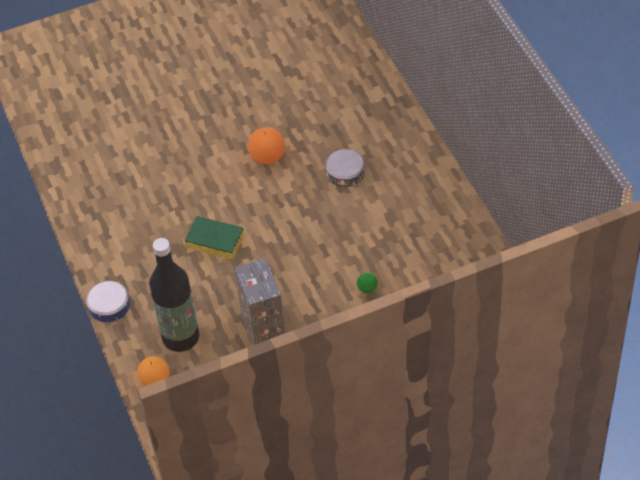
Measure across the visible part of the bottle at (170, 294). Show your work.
Actual span ≈ 7.2 cm
Edge pixels: (153, 298), (190, 290)
Span in pixels = √((190 − 153)² + (298 − 290)²) = 38 px
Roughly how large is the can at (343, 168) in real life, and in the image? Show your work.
Actual span ≈ 8.1 cm
Edge pixels: (326, 168), (364, 168)
Span in pixels = 364 − 326 = 38 px
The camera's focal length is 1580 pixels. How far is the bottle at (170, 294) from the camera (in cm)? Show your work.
Distance = focal length × actual span / span in pixels = 1580 × 7.2 / 38 = 299.4 cm
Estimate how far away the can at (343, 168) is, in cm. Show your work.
Distance = focal length × actual span / span in pixels = 1580 × 8.1 / 38 = 336.8 cm
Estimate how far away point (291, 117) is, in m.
3.516
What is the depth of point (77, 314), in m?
4.309
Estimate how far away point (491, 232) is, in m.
3.287
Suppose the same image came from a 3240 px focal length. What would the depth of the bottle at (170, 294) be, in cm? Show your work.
Distance = focal length × actual span / span in pixels = 3240 × 7.2 / 38 = 613.9 cm
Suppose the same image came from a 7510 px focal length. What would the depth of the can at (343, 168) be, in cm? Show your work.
Distance = focal length × actual span / span in pixels = 7510 × 8.1 / 38 = 1600.8 cm
